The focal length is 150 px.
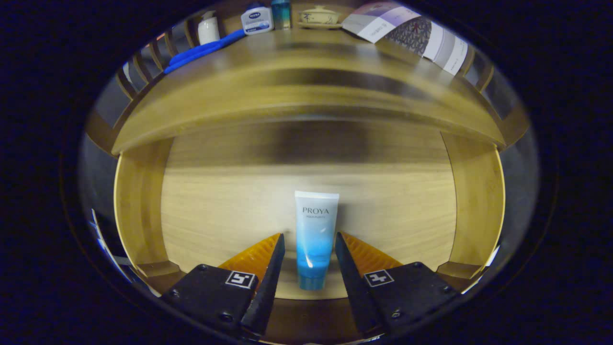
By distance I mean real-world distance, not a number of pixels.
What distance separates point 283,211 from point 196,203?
118mm

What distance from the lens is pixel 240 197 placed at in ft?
0.51

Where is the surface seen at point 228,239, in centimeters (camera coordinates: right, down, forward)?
(-9.3, 8.4, 14.1)

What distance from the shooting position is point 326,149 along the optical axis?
16.8cm

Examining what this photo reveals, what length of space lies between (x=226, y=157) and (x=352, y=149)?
0.15 meters

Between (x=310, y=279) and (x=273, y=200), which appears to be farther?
(x=273, y=200)

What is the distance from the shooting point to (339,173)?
161mm

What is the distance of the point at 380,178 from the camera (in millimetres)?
159

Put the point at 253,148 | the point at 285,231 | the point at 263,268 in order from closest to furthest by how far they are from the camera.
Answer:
1. the point at 263,268
2. the point at 285,231
3. the point at 253,148

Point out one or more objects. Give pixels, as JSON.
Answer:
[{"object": "printed booklet", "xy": [407, 33]}, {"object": "white-and-blue jar", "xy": [257, 20]}, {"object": "white-to-blue cosmetic tube", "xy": [313, 235]}, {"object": "drawer", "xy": [140, 211]}, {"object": "white bottle", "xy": [209, 29]}, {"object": "teal bottle", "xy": [281, 13]}]

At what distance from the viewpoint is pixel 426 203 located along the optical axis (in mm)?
150

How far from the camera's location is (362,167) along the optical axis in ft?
0.53

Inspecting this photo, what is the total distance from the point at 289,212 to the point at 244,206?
49 mm

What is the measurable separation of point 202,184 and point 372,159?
209 mm

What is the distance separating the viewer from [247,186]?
158 millimetres

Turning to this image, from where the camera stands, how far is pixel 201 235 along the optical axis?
14.1cm

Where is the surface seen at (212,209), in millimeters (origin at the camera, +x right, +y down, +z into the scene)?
(-116, 47, 150)

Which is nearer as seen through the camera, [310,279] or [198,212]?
[310,279]
